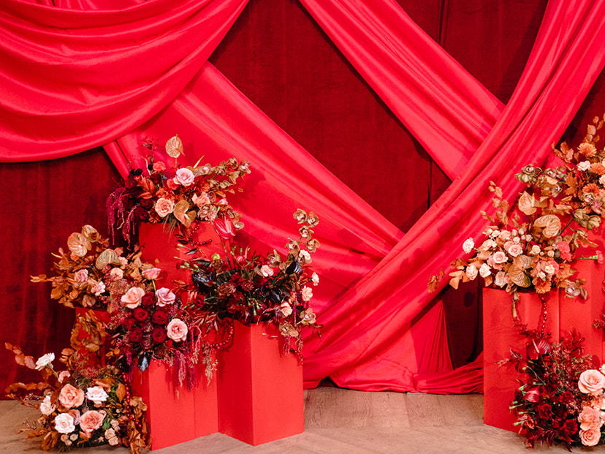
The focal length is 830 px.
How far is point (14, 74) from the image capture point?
12.3 ft

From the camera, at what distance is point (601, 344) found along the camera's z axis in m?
3.11

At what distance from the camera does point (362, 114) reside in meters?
3.79

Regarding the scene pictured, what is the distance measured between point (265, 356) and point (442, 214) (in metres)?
1.04

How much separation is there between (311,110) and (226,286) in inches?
41.4

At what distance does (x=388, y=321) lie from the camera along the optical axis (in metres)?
3.75

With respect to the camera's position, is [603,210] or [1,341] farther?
[1,341]

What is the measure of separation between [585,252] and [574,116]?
84 cm

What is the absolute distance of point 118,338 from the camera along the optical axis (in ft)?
10.3

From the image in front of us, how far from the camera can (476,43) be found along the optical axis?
3.71 metres

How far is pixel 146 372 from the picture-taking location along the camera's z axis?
317 centimetres

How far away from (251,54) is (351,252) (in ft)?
3.33

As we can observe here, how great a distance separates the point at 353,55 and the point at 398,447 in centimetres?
168

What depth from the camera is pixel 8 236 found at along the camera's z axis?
3.88 meters

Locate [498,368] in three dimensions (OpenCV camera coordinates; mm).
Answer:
(775, 558, 3273)

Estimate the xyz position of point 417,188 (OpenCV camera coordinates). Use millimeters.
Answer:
(533, -179, 3810)

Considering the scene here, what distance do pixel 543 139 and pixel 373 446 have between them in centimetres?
153

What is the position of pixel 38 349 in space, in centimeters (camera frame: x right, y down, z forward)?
(-117, 54, 389)

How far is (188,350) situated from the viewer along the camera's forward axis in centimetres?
320

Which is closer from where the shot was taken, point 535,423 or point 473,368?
point 535,423
